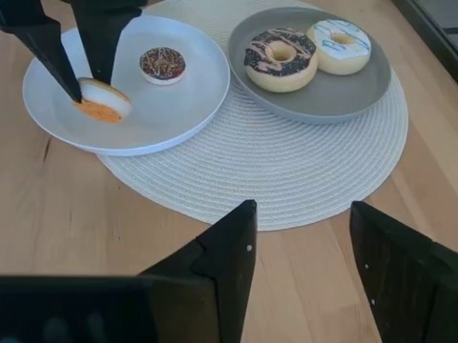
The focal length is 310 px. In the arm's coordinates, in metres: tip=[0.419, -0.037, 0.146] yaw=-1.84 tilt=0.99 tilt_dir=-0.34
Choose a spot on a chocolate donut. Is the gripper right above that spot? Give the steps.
Chocolate donut: pixel (162, 60)
Going straight down, the gripper lands at: (267, 314)
Gap right in the picture ≈ -0.119 m
Gap up in the picture ≈ 0.237 m
Picture right, in the arm's axes = (cos(yaw), sin(yaw)) = (cos(-1.84), sin(-1.84)) = (-0.266, -0.964)
Picture up, in the arm's axes = (-sin(yaw), cos(yaw)) = (0.964, -0.266)
Move = gap right × picture right + gap up × picture up = -0.119 × (-0.266, -0.964) + 0.237 × (0.964, -0.266) = (0.260, 0.052) m
New position = tip + move = (0.419, -0.037) + (0.260, 0.052) = (0.679, 0.015) m
Distance to move = √(0.260² + 0.052²) = 0.265 m
Lined up (within 0.02 m)? 0.265 ≥ 0.02, so no
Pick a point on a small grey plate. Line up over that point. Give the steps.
Small grey plate: pixel (334, 99)
Going straight down, the gripper lands at: (267, 314)
Gap right in the picture ≈ 0.071 m
Gap up in the picture ≈ 0.222 m
Picture right, in the arm's axes = (cos(yaw), sin(yaw)) = (cos(-1.84), sin(-1.84)) = (-0.266, -0.964)
Picture up, in the arm's axes = (-sin(yaw), cos(yaw)) = (0.964, -0.266)
Move = gap right × picture right + gap up × picture up = 0.071 × (-0.266, -0.964) + 0.222 × (0.964, -0.266) = (0.195, -0.127) m
New position = tip + move = (0.419, -0.037) + (0.195, -0.127) = (0.614, -0.164) m
Distance to move = √(0.195² + (-0.127)²) = 0.233 m
Lined up to begin with (within 0.02 m)? 0.233 ≥ 0.02, so no
